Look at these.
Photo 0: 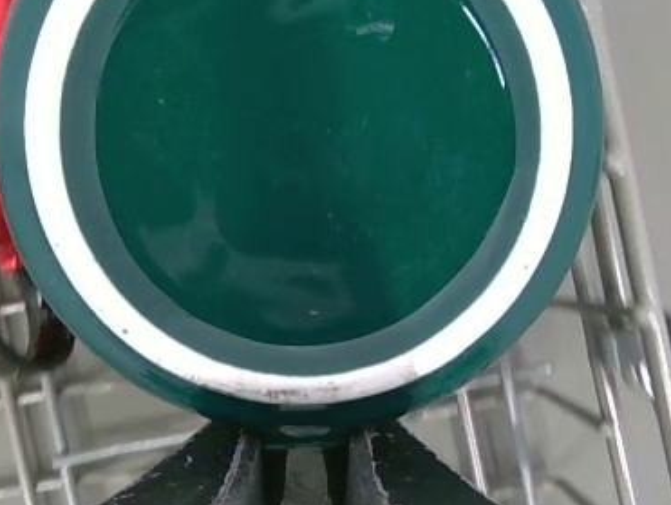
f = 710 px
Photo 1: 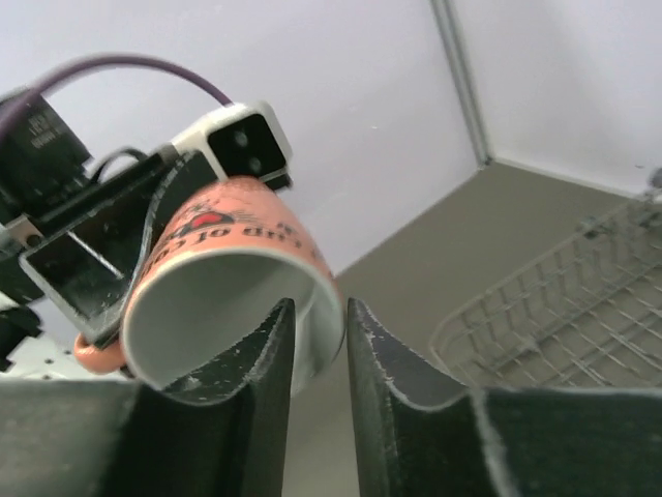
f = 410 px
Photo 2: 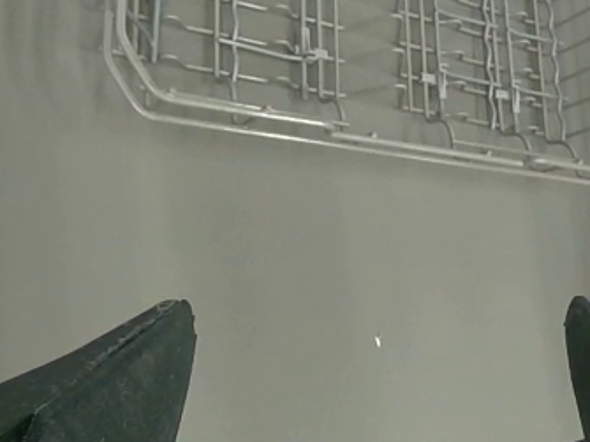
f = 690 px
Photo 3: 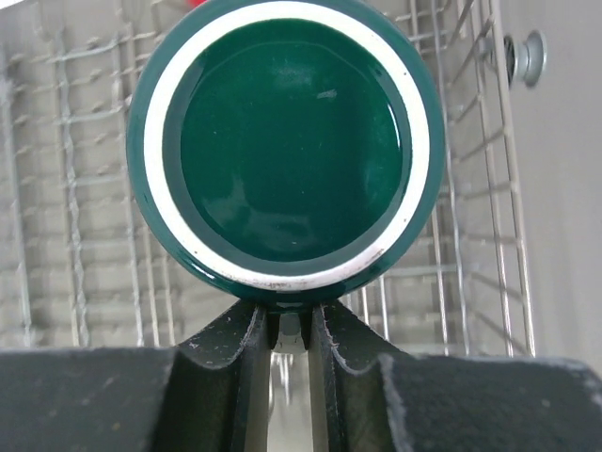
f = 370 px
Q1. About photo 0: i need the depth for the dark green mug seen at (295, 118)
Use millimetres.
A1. 106 millimeters

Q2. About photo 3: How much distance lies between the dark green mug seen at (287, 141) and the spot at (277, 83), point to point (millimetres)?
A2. 14 millimeters

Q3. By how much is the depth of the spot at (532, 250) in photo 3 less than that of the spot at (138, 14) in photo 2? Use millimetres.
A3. 210 millimeters

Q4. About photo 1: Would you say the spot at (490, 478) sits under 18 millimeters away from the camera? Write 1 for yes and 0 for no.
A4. 0

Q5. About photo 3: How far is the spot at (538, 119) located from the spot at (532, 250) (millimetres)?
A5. 97 millimeters

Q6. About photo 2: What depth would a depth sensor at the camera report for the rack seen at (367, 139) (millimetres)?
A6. 460 millimeters

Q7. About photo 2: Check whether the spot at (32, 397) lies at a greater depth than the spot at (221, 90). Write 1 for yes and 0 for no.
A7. 0

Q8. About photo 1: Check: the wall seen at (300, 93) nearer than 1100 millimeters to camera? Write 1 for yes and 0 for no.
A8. 1

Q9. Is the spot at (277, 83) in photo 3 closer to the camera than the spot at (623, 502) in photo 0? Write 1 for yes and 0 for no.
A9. 1

